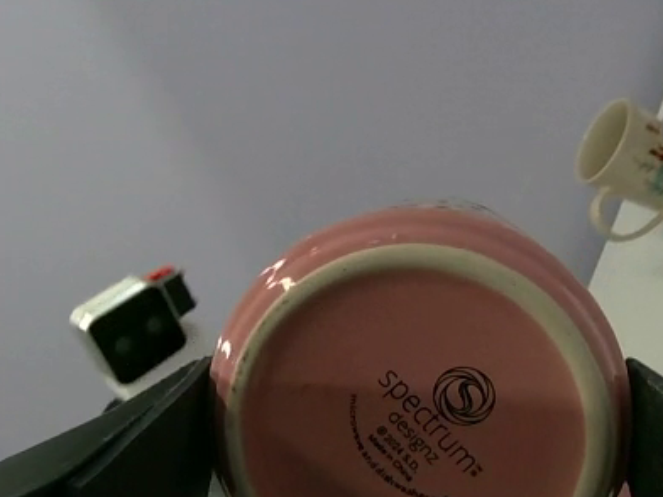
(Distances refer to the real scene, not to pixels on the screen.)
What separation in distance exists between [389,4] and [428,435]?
77.6 cm

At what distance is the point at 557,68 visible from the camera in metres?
0.848

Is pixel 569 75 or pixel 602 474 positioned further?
pixel 569 75

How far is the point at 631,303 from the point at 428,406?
671 mm

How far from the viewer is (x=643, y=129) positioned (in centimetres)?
59.8

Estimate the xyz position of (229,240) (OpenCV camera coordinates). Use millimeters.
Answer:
(-121, -9, 831)

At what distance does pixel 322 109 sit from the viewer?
82.8 cm

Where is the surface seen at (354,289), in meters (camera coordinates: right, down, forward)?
(0.005, 0.008, 0.128)

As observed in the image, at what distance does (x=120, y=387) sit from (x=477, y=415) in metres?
0.254

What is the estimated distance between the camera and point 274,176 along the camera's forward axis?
0.830 metres

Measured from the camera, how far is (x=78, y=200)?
0.814m

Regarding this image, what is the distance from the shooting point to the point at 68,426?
829 mm

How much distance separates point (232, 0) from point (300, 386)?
0.757 m

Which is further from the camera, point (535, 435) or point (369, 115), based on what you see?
point (369, 115)

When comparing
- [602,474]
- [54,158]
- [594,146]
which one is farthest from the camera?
[54,158]

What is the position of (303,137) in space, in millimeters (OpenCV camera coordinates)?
(-32, -135, 829)

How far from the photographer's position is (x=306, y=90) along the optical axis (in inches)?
32.48

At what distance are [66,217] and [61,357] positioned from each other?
165 mm

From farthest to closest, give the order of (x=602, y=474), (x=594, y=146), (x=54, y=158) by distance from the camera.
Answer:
(x=54, y=158)
(x=594, y=146)
(x=602, y=474)

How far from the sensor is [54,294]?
81.9 cm

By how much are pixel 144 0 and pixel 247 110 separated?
16.7 centimetres

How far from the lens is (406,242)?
0.126 m

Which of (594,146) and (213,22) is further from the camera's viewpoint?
(213,22)
